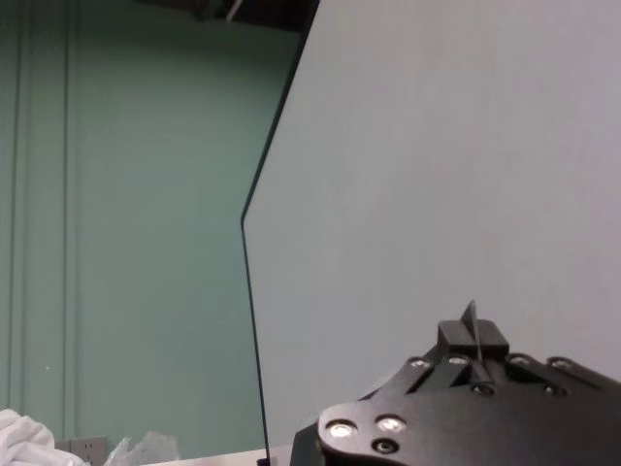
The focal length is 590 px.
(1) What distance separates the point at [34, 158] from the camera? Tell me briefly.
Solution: The point at [34, 158] is at a depth of 1.62 metres.
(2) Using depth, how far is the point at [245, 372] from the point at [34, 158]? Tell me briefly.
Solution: The estimated distance from the point at [34, 158] to the point at [245, 372] is 0.82 metres.
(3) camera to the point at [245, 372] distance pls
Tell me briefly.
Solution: Seen from the camera, the point at [245, 372] lies at a depth of 1.63 metres.
